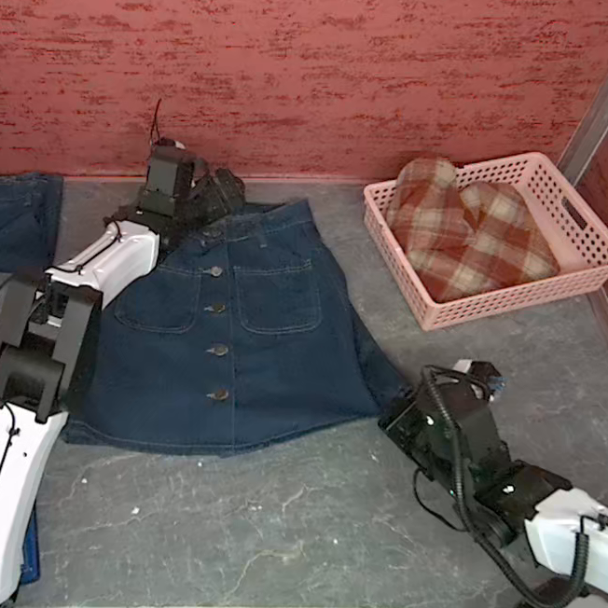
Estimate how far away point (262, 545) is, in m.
0.840
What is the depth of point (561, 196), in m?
1.144
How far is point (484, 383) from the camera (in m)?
0.774
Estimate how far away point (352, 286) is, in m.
1.092
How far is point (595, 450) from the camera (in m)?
0.926
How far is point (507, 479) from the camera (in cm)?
66.0
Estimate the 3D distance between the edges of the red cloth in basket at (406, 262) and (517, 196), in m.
0.249
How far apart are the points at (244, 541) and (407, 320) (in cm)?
42.8
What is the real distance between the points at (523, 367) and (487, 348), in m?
0.062
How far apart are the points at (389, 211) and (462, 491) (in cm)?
57.1
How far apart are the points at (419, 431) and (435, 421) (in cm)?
10.4
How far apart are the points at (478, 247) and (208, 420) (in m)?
0.541
